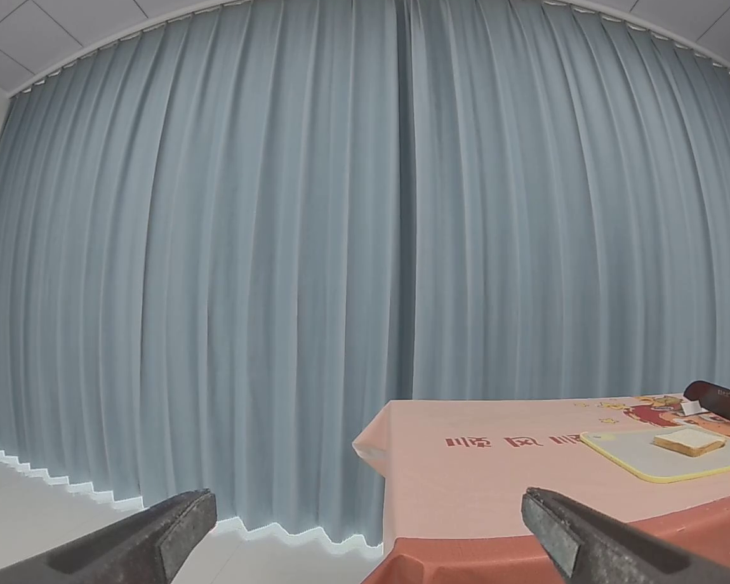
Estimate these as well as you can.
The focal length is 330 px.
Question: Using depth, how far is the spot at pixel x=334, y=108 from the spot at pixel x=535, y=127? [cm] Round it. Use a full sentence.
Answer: distance from the spot at pixel x=334, y=108 to the spot at pixel x=535, y=127 is roughly 92 cm

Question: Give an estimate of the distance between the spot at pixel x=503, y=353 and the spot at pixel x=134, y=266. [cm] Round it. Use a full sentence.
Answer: The estimated distance from the spot at pixel x=134, y=266 to the spot at pixel x=503, y=353 is 171 cm.

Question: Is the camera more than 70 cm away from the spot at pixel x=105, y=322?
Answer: yes

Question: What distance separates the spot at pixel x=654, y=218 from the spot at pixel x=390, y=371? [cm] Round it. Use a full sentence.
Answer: Taking depth into account, the spot at pixel x=654, y=218 and the spot at pixel x=390, y=371 are 145 cm apart.

